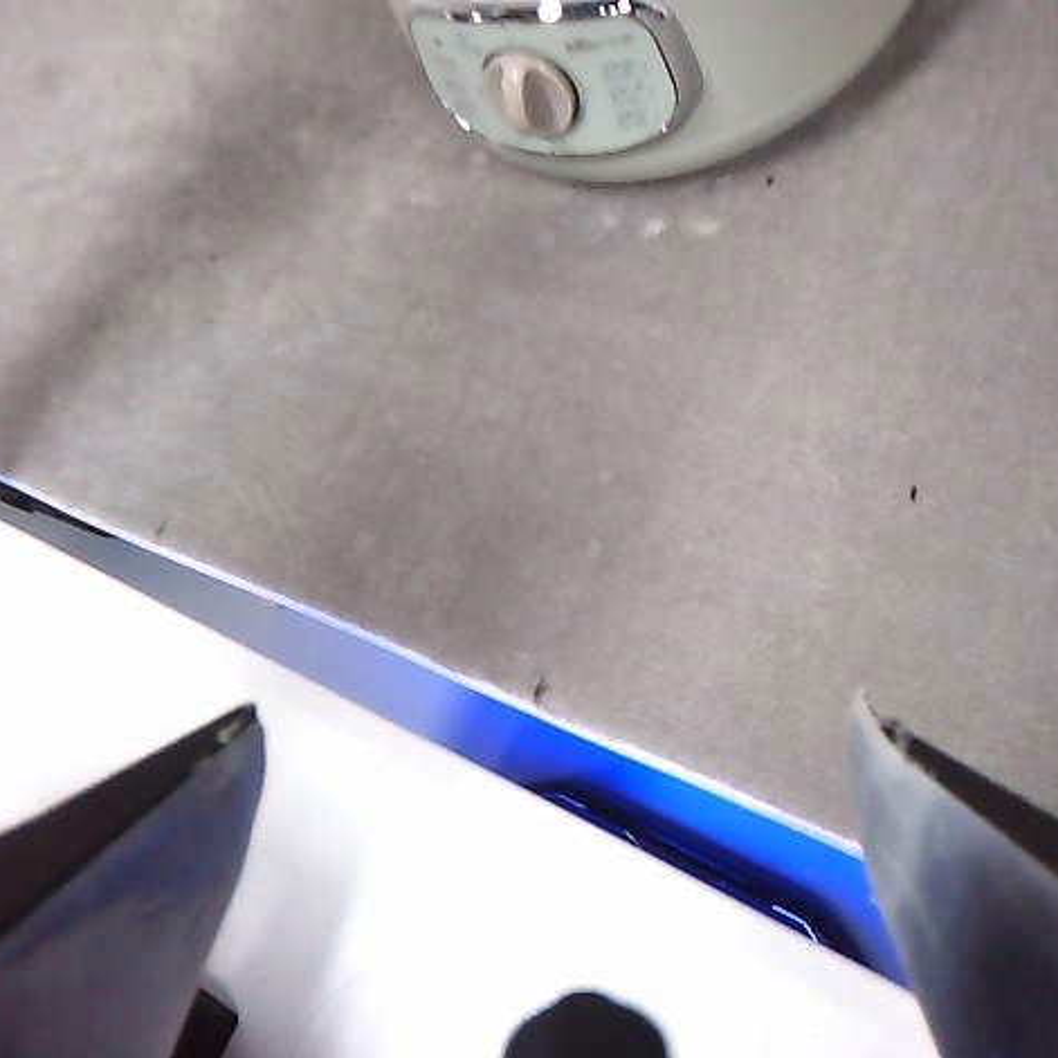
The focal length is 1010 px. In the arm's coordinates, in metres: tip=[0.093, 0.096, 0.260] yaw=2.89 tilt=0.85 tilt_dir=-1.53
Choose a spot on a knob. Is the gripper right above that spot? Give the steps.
Knob: pixel (537, 99)
Spot straight below the gripper: (799, 922)
Error right in the image: about -0.064 m
Error up in the image: about 0.294 m
Image right, in the arm's axes = (cos(yaw), sin(yaw)) = (cos(2.89), sin(2.89)) = (-0.969, 0.249)
Image up, in the arm's axes = (-sin(yaw), cos(yaw)) = (-0.249, -0.969)
Move = error right * image right + error up * image up = -0.064 * (-0.969, 0.249) + 0.294 * (-0.249, -0.969) = (-0.011, -0.301) m
Goal = tip + move = (0.093, 0.096) + (-0.011, -0.301) = (0.082, -0.205) m
Distance to move = sqrt((-0.011)^2 + (-0.301)^2) = 0.301 m
Lined up (within 0.02 m)? 0.301 >= 0.02, so no
